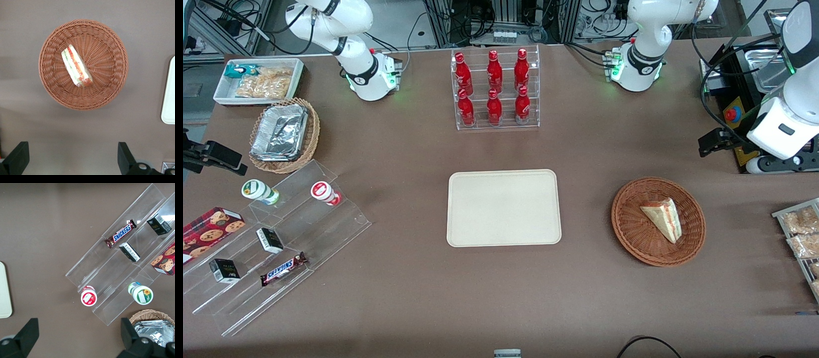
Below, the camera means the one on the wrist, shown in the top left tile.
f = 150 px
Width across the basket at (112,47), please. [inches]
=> That'd be about 11.5 inches.
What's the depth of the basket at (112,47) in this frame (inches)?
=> Maybe 20.0 inches.
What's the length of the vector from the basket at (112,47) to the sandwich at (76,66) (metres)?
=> approx 0.150 metres
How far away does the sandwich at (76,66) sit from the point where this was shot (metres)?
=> 0.453 metres.
